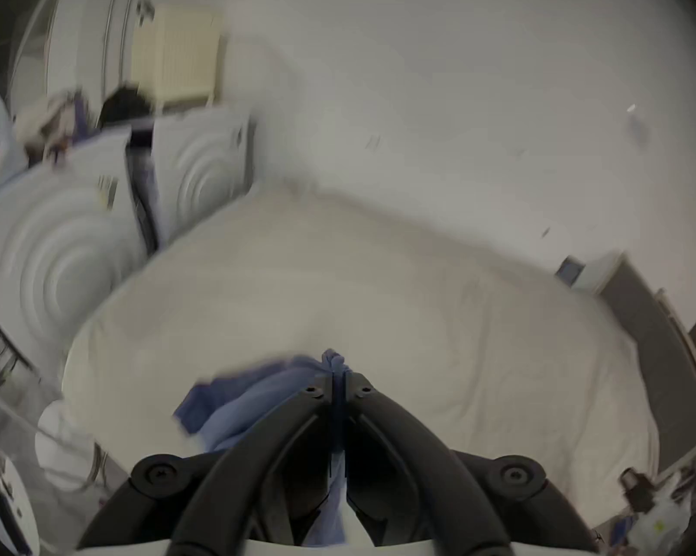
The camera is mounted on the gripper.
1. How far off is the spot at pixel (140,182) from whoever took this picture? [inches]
24.0 inches.
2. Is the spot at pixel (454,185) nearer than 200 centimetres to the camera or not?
Yes.
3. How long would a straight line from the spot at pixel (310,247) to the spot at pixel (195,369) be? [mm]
519 millimetres.
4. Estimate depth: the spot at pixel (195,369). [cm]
40.9 centimetres.
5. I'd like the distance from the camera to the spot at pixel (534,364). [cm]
60.0 centimetres.
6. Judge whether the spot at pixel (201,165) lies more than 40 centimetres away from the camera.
Yes.
